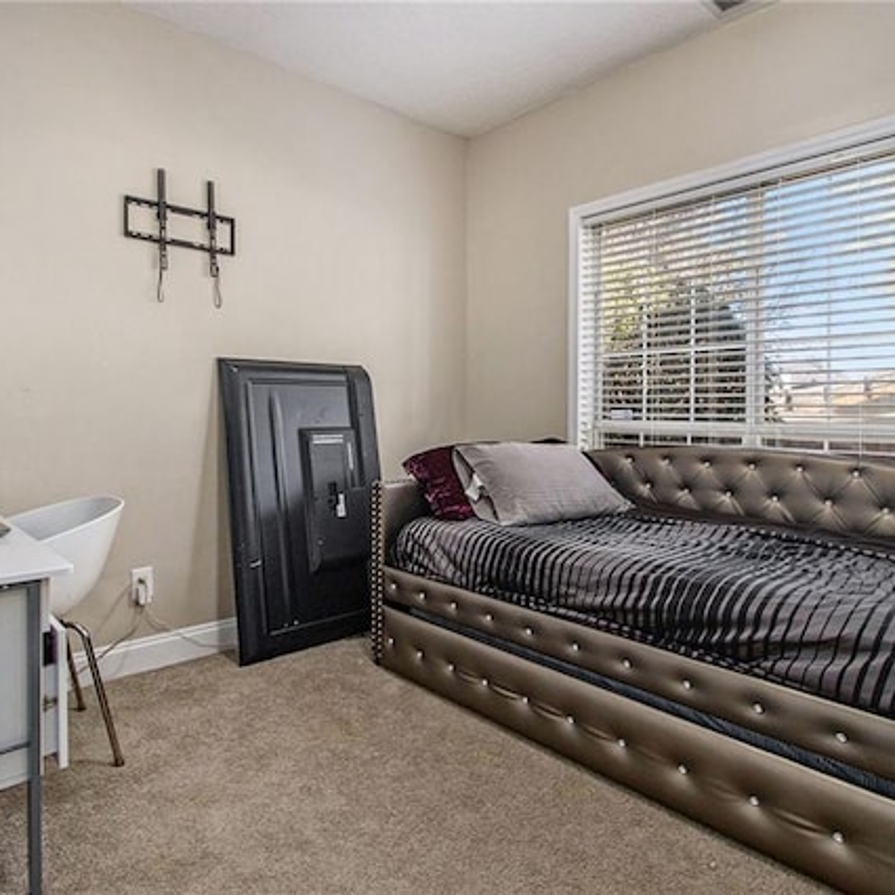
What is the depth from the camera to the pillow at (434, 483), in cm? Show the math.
Opposite edges: (434, 447), (455, 521)
Actual span across the line of sight ≈ 30.7 cm
Span in the image = √((455 − 434)² + (521 − 447)²) = 77 px
Focal length ≈ 680 px
Distance = focal length × actual span / span in the image = 680 × 30.7 / 77 = 271.1 cm
